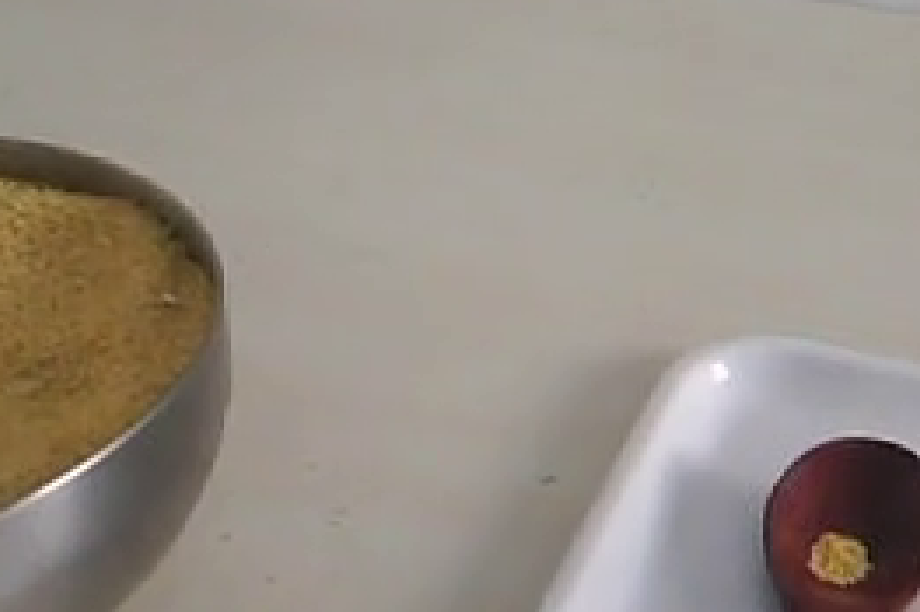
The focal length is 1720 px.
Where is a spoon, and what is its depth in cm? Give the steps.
Position in the image: (855, 512)
Endpoints: (763, 521), (897, 610)
Apparent size = √((897 − 763)² + (610 − 521)²) = 161 px
Physical size ≈ 3.8 cm
Depth = focal length × physical size / apparent size = 1720 × 3.8 / 161 = 40.6 cm
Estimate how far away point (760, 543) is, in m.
0.406
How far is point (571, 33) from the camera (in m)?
0.637
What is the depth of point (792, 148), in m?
0.574
